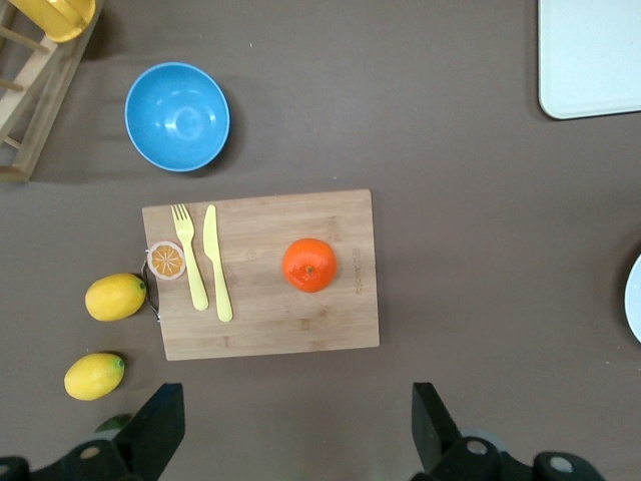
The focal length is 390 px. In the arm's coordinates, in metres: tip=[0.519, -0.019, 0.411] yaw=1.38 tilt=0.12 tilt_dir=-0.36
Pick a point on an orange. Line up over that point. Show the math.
Orange: at (307, 260)
Going straight down, the gripper lands at: (321, 230)
Gap right in the picture ≈ -0.018 m
Gap up in the picture ≈ -0.030 m
Picture right, in the arm's axes = (cos(yaw), sin(yaw)) = (cos(1.38), sin(1.38)) = (0.190, 0.982)
Picture up, in the arm's axes = (-sin(yaw), cos(yaw)) = (-0.982, 0.190)
Move = gap right · picture right + gap up · picture up = -0.018 · (0.190, 0.982) + (-0.030) · (-0.982, 0.190) = (0.026, -0.023) m
New position = tip + move = (0.519, -0.019) + (0.026, -0.023) = (0.545, -0.042) m
Distance to move = √(0.026² + (-0.023)²) = 0.035 m
Lined up before moving (within 0.02 m)? 0.035 ≥ 0.02, so no
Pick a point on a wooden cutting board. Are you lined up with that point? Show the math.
Wooden cutting board: at (278, 320)
Going straight down, the gripper lands at: (321, 230)
Gap right in the picture ≈ -0.067 m
Gap up in the picture ≈ -0.134 m
Picture right, in the arm's axes = (cos(yaw), sin(yaw)) = (cos(1.38), sin(1.38)) = (0.190, 0.982)
Picture up, in the arm's axes = (-sin(yaw), cos(yaw)) = (-0.982, 0.190)
Move = gap right · picture right + gap up · picture up = -0.067 · (0.190, 0.982) + (-0.134) · (-0.982, 0.190) = (0.119, -0.091) m
New position = tip + move = (0.519, -0.019) + (0.119, -0.091) = (0.638, -0.110) m
Distance to move = √(0.119² + (-0.091)²) = 0.150 m
Lined up (within 0.02 m)? 0.150 ≥ 0.02, so no
